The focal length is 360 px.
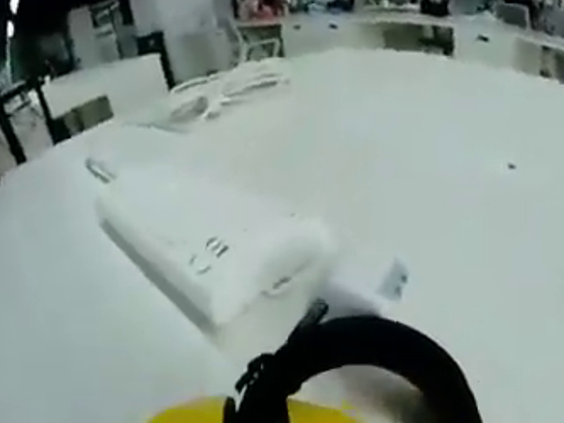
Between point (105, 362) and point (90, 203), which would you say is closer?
point (105, 362)

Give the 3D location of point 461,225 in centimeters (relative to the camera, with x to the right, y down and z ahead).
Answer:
(12.7, 0.8, 23.1)

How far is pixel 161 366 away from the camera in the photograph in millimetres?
169

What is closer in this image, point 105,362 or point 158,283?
point 105,362

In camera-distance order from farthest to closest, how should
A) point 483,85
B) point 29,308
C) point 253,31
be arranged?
point 253,31 > point 483,85 > point 29,308

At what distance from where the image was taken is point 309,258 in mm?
224

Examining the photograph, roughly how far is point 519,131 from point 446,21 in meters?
2.190

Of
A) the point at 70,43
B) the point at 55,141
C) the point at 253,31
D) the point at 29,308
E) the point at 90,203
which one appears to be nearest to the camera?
the point at 29,308

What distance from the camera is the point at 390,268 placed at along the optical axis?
0.206 metres

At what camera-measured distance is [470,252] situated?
0.207 metres

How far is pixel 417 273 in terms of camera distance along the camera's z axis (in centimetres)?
19.9

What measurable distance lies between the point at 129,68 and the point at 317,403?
2.257m

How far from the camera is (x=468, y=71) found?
64.7cm

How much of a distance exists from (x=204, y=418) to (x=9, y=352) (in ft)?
0.654

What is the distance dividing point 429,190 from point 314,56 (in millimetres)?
745

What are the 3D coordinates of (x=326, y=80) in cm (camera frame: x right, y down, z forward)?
(8.4, -24.6, 63.7)

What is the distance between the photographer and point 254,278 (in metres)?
0.196

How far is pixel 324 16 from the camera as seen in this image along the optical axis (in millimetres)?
2886

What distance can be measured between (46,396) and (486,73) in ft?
2.805

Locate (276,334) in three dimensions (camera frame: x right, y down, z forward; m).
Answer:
(-0.002, 0.064, 0.179)

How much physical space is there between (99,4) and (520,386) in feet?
18.961

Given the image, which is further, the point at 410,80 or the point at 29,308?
the point at 410,80

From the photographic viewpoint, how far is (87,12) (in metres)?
4.085
